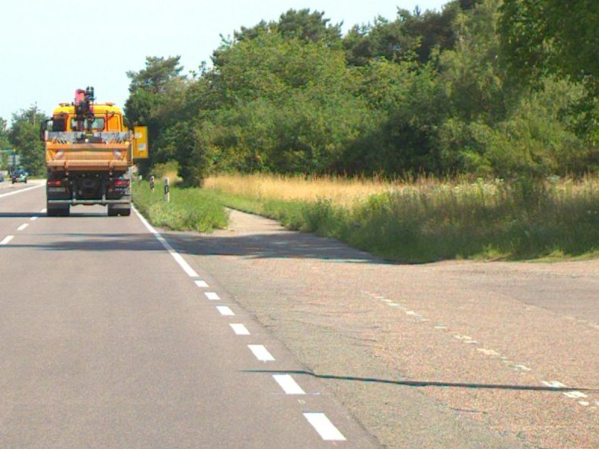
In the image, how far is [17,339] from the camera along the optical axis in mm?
21992

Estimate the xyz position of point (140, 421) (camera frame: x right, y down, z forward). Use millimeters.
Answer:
(-923, 1139, 15213)

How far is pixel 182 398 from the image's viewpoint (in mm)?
16649

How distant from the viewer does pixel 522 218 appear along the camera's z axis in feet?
170

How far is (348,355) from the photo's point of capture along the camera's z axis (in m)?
20.8

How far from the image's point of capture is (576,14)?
150ft

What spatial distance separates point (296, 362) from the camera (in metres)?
20.0

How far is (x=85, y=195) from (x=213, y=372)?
5716 cm

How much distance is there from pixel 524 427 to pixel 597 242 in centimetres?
2565

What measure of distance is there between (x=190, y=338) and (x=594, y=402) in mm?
5353

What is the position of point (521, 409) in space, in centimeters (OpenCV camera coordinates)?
(143, 118, 1700)

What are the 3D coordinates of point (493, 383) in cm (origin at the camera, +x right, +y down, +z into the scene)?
(139, 113, 1885)

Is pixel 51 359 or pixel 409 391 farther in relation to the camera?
pixel 51 359

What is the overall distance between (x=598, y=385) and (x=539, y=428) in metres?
3.24

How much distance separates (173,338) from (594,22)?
23363 millimetres

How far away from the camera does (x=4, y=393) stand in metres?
17.0

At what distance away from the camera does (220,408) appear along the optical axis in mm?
16101

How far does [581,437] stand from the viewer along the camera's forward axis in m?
15.4

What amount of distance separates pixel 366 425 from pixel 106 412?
173 cm
